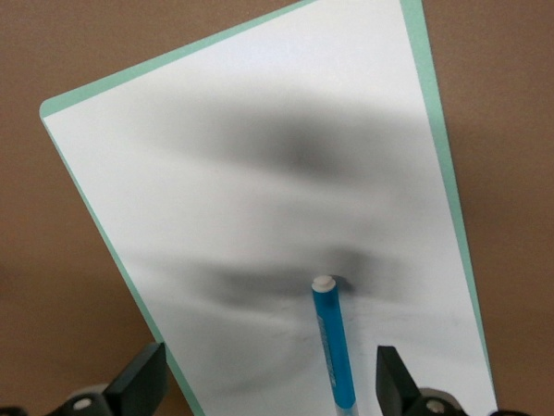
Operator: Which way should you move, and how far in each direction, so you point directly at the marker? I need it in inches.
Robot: Right 1.1 inches and up 0.3 inches
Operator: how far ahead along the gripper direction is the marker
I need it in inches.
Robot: 2.3 inches
